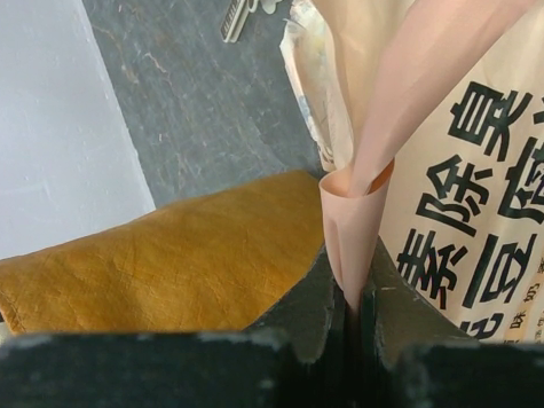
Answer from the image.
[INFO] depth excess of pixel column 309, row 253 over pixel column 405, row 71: 0.173 metres
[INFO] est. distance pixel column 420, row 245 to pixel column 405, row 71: 0.071 metres
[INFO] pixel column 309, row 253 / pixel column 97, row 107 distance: 0.499 metres
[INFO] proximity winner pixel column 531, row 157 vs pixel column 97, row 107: pixel column 531, row 157
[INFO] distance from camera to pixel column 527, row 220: 0.140 metres
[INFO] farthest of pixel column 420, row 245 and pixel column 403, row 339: pixel column 420, row 245
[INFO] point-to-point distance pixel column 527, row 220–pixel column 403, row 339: 0.091 metres
